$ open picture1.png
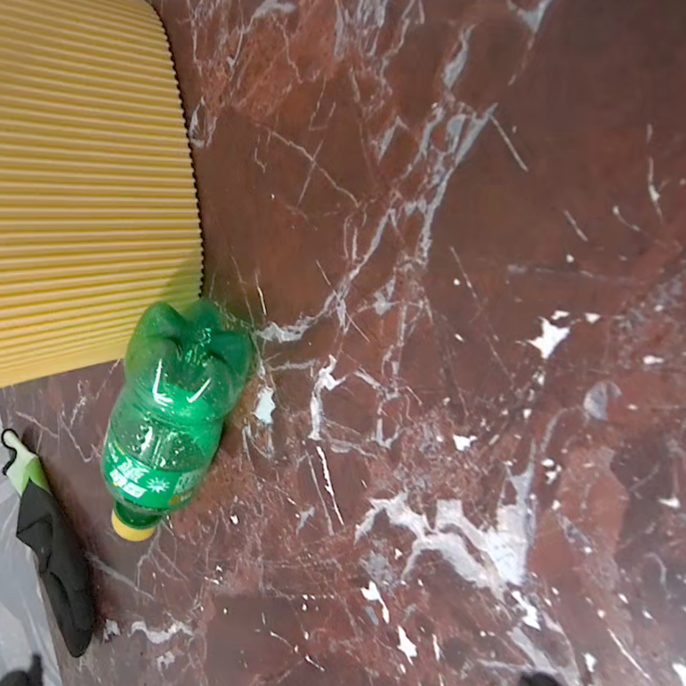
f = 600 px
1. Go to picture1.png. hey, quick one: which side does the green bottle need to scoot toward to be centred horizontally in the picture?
right
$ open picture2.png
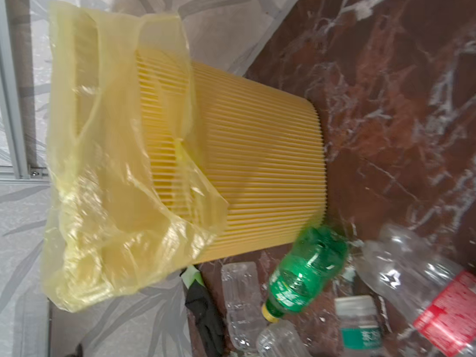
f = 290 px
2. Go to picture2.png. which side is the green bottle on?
right
